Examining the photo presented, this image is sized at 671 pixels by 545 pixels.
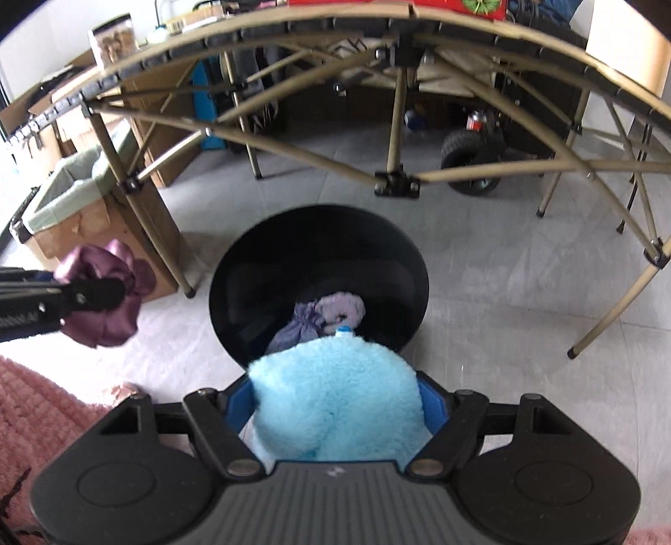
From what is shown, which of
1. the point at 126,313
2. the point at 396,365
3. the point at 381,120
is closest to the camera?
the point at 396,365

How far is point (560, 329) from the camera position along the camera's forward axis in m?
0.536

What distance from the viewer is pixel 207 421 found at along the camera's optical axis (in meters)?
0.074

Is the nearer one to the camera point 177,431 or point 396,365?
point 177,431

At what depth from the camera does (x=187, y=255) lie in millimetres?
707

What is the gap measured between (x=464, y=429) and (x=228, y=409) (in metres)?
0.072

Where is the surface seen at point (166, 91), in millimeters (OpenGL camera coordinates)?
(-296, 364, -386)

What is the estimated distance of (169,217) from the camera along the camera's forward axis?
0.691 metres

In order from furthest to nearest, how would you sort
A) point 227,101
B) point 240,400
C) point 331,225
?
point 227,101 > point 331,225 > point 240,400

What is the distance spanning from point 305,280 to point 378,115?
93.3cm

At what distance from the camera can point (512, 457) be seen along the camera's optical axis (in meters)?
0.055

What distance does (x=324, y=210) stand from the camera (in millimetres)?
357

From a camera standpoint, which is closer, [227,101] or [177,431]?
[177,431]

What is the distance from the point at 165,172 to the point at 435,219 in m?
0.855

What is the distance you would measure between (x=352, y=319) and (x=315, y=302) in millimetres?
69

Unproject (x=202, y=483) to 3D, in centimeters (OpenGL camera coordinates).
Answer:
(-2.6, -3.5, -4.9)

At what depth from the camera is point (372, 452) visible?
0.319 feet

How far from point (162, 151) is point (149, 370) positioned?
0.699 m

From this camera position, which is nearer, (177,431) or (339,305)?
(177,431)

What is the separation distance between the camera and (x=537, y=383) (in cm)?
48.3

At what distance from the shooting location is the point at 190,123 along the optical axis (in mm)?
273

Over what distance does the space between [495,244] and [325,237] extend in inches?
18.91

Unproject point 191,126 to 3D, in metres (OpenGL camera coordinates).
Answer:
(-0.161, 0.193, -0.276)
